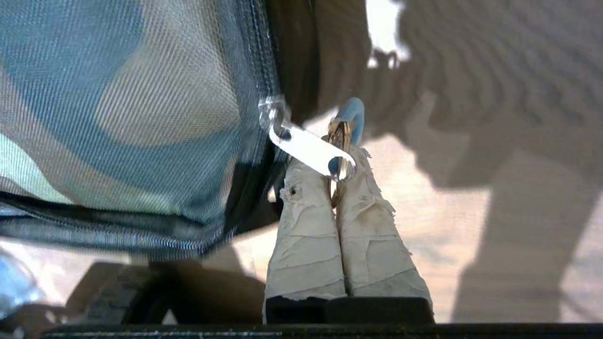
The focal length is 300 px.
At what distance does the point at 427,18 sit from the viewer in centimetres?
22.1

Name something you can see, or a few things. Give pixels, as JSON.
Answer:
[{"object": "metal ring", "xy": [338, 141]}]

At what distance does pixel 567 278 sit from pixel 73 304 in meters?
0.723

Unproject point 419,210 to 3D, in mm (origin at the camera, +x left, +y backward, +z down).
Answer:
(-119, -308, 40)

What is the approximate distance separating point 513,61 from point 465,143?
0.071m

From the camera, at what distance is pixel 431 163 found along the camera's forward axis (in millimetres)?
279

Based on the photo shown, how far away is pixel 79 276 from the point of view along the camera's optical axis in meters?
0.476

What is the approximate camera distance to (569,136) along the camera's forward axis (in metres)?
0.247

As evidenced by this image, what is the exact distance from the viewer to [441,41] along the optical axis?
22.7 centimetres

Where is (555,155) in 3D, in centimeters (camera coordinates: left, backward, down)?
(-21.6, -25.7, -1.3)

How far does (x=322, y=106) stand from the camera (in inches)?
10.54

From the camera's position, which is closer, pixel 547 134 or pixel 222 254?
pixel 547 134

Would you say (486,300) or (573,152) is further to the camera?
(486,300)

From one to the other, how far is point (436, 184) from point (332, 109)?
0.124m

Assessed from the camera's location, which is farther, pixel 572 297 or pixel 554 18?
pixel 572 297

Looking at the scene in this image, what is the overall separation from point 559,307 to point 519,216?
0.149 meters

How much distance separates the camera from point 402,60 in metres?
0.238

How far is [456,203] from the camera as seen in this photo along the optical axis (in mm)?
298
